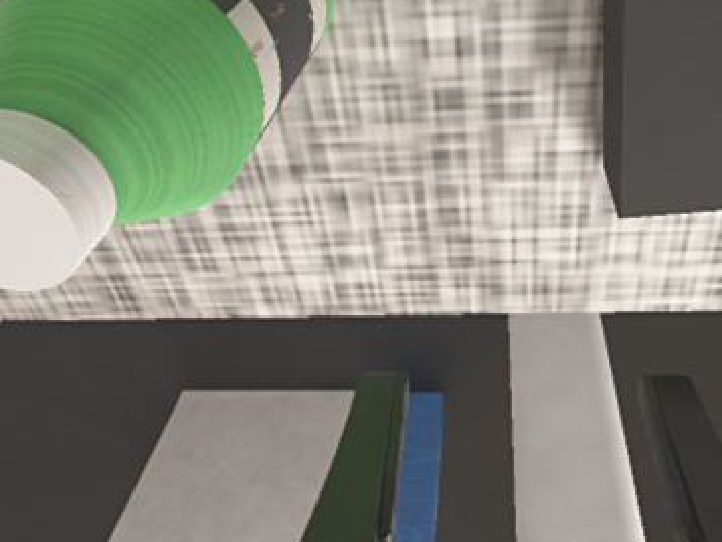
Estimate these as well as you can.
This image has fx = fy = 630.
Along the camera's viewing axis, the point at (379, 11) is 22.1 centimeters out.
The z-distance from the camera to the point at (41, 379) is 199.3 centimeters.
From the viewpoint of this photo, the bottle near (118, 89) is 12.5 centimeters away.
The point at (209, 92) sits 13.6 centimeters from the camera.
